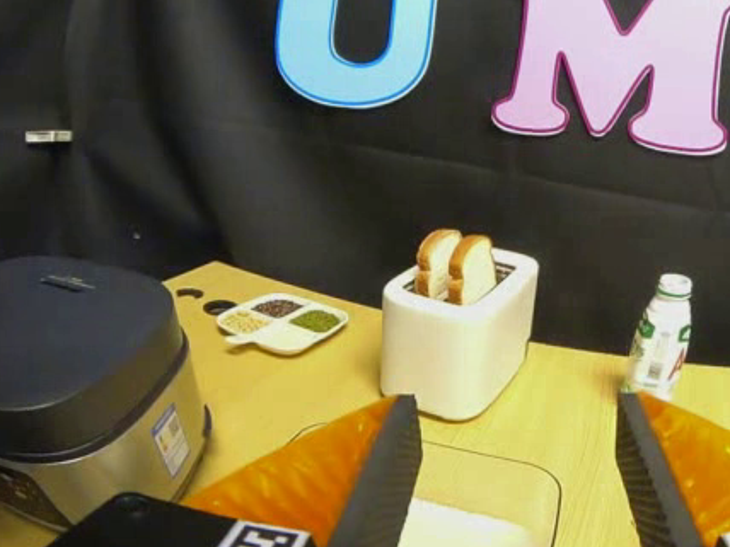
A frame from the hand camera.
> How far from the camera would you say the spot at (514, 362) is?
~26.7 in
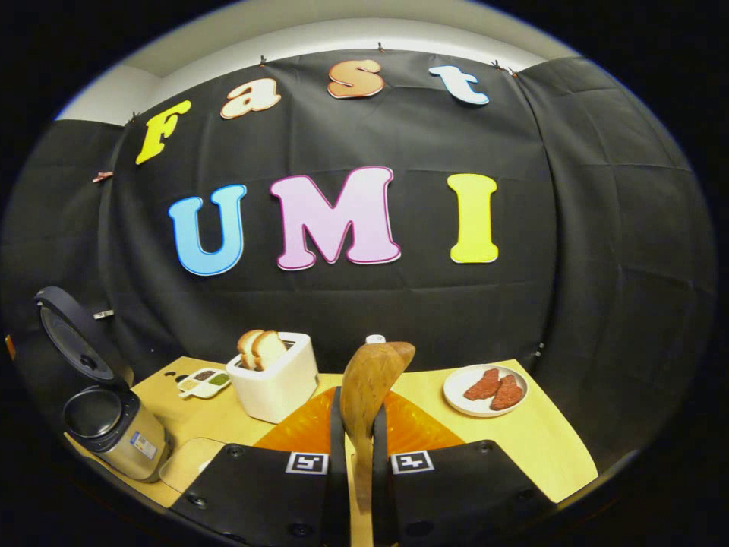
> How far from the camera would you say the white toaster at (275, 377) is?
~15.7 in
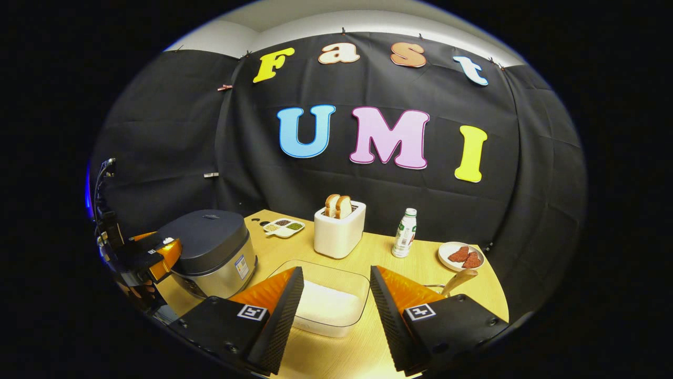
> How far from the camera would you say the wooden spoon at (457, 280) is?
~6.6 in
